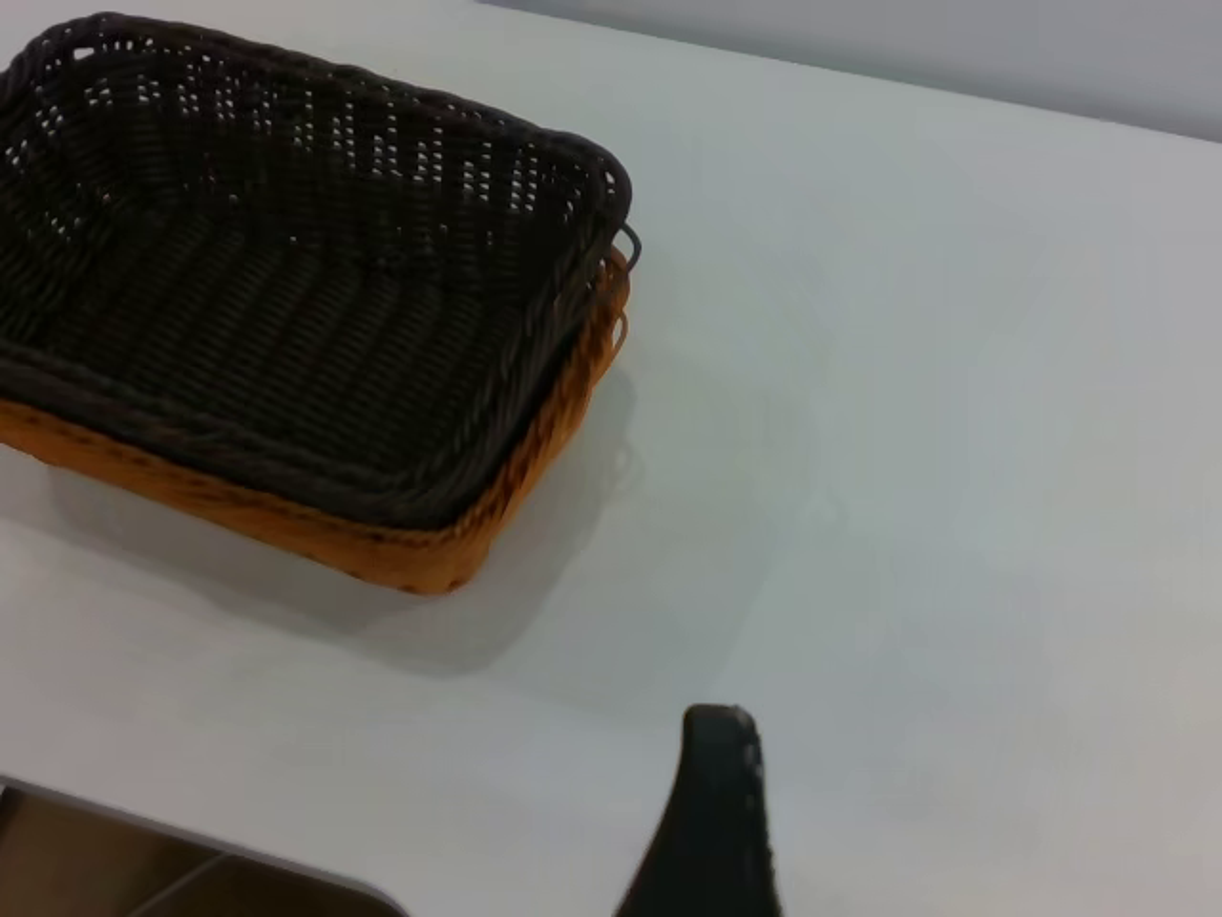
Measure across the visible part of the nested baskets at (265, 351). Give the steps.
Physical size ~ 23.1 cm
Endpoints: (210, 520), (358, 70)
Apparent size = sqrt((358 - 210)**2 + (520 - 70)**2) = 474 px
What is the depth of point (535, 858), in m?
0.473
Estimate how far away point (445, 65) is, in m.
0.755
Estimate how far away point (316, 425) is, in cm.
58.2
